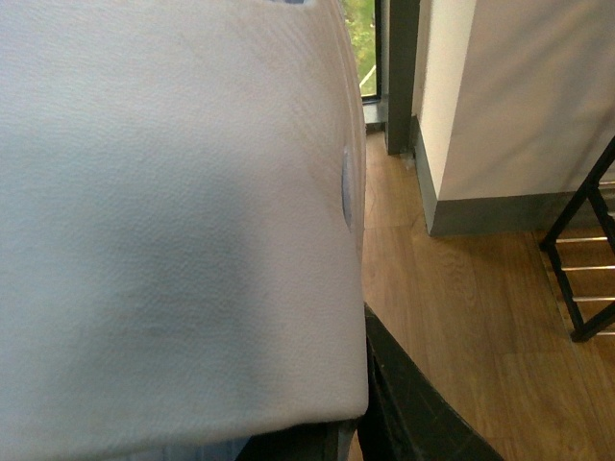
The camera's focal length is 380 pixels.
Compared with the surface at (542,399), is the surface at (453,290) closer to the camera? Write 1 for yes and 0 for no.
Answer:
0
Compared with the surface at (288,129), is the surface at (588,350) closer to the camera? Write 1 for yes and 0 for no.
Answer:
0
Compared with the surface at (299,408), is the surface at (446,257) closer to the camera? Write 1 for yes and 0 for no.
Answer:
0
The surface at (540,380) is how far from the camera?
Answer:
60.8 cm
